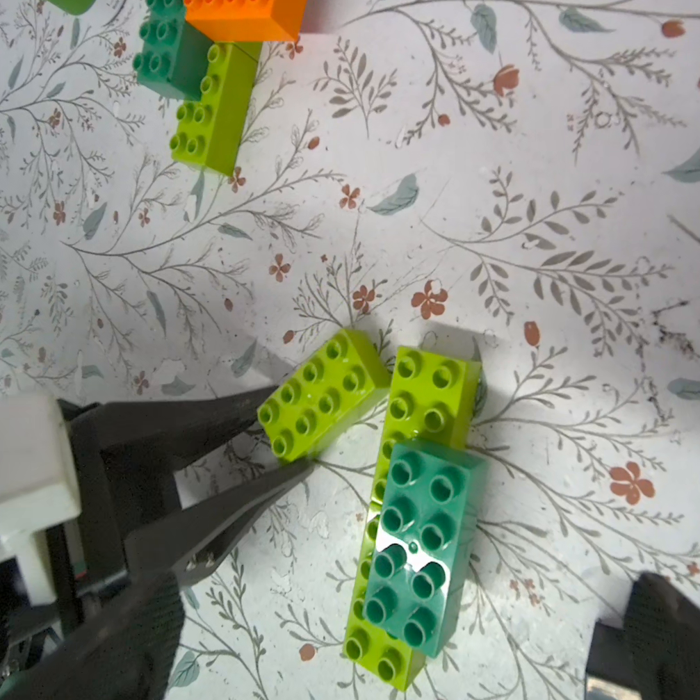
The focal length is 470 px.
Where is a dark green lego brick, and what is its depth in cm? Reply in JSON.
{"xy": [170, 62], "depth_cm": 25.1}
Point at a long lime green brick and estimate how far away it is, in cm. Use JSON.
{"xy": [328, 395], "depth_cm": 20.4}
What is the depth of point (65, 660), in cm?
6.9
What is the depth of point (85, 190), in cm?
35.3
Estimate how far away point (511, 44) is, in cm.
20.2
